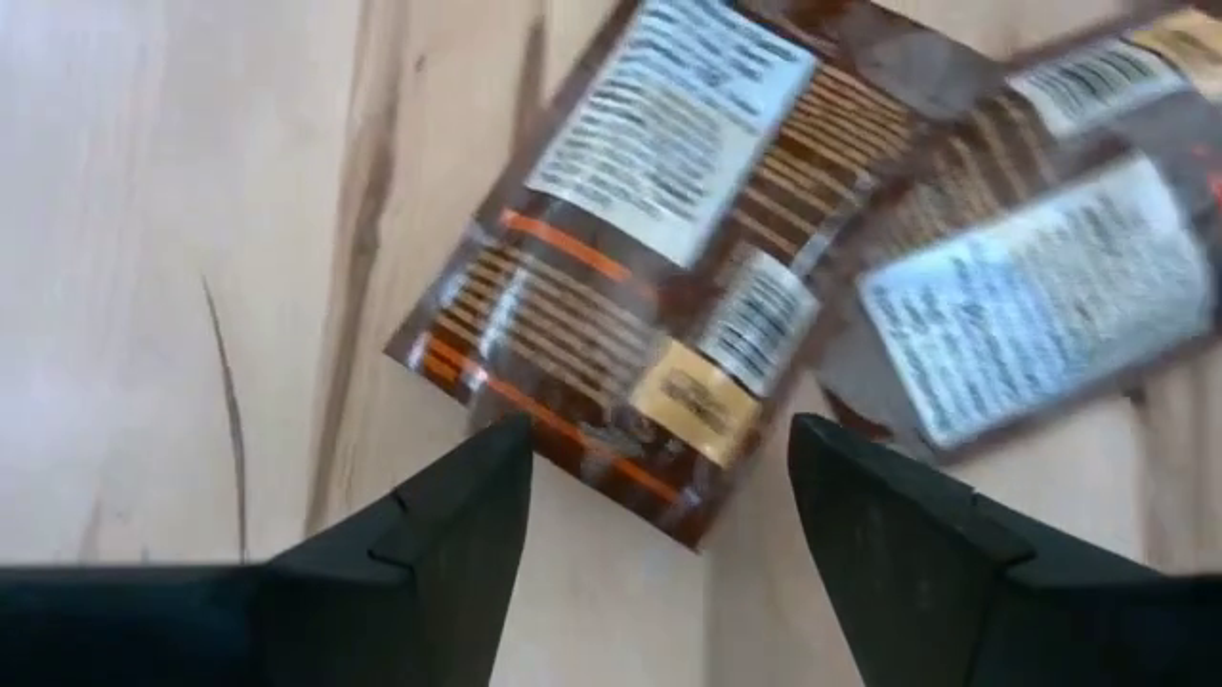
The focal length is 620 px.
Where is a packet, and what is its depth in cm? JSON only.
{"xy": [1020, 273], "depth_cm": 13.1}
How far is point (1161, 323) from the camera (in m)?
0.127
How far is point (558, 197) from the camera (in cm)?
13.1
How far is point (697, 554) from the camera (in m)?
0.134
